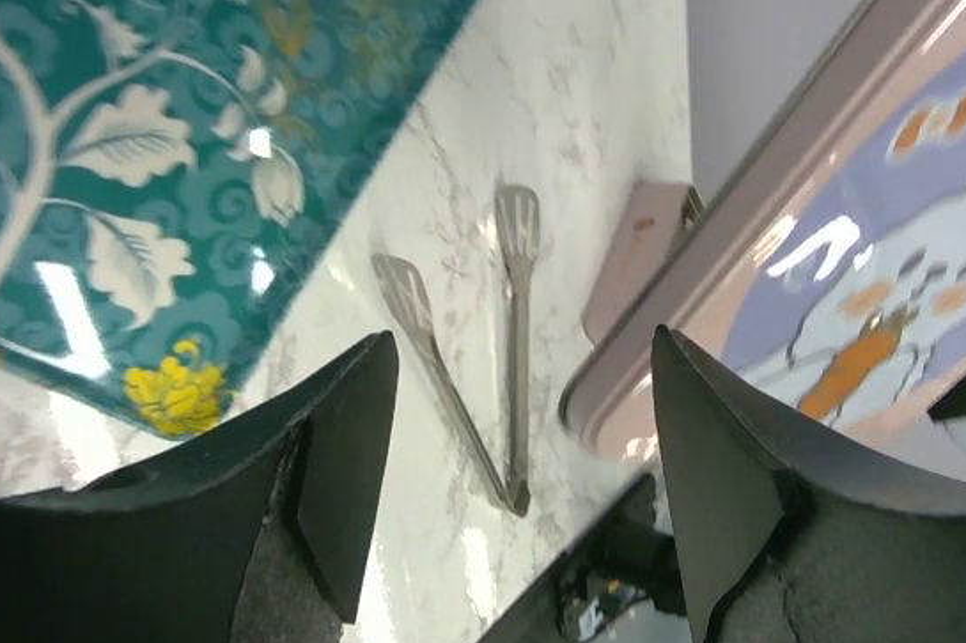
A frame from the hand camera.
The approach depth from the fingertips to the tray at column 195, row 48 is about 21.1 centimeters.
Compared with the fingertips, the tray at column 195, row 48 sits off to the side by 15.9 centimeters to the left.
